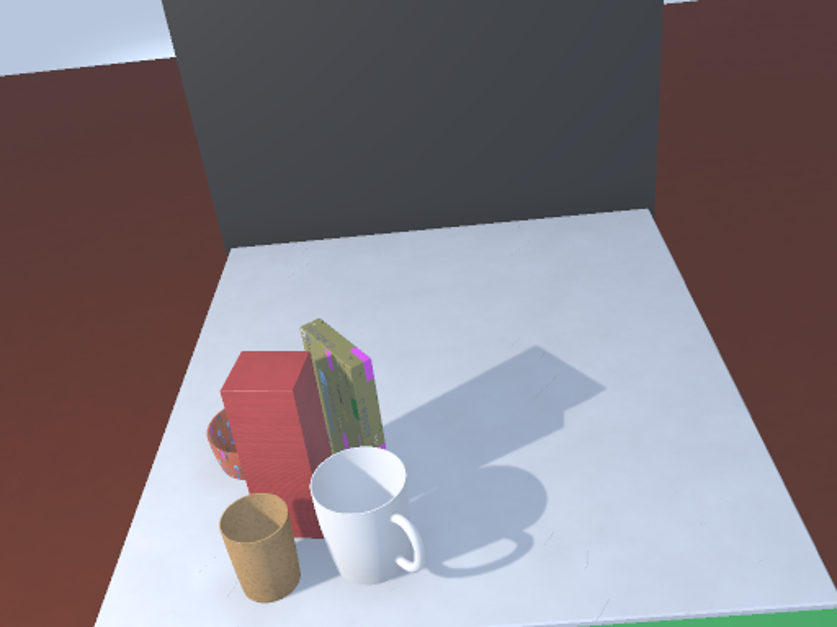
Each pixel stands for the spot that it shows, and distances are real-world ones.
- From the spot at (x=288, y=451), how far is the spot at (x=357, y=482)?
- Roughly 86 millimetres
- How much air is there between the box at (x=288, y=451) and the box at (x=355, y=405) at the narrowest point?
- Roughly 23 millimetres
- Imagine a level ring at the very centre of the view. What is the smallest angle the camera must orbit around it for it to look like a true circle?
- Roughly 57 deg
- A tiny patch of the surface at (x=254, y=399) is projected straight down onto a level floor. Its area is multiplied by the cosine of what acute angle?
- Roughly 88 deg
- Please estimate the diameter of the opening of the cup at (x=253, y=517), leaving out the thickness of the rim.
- Roughly 63 millimetres
